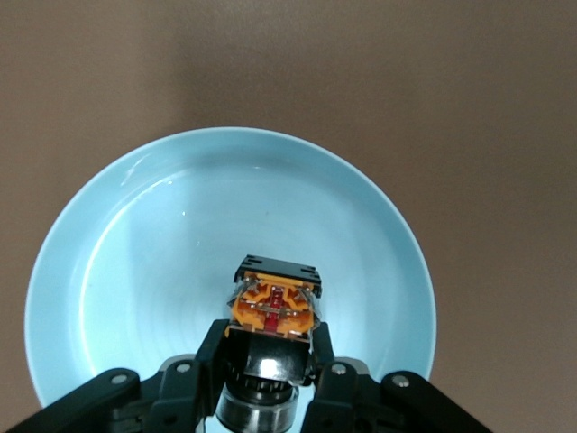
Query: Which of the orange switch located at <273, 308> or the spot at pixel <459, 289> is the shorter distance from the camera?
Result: The orange switch located at <273, 308> is nearer the lens.
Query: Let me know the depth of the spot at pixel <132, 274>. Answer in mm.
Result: 167 millimeters from the camera.
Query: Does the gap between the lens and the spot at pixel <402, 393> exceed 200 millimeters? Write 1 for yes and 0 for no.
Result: 0
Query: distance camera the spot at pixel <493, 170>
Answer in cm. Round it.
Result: About 18 centimeters.
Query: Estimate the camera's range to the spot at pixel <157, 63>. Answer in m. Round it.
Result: 0.17 meters from the camera.
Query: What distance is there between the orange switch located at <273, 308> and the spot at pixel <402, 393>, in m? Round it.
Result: I get 0.06 meters.
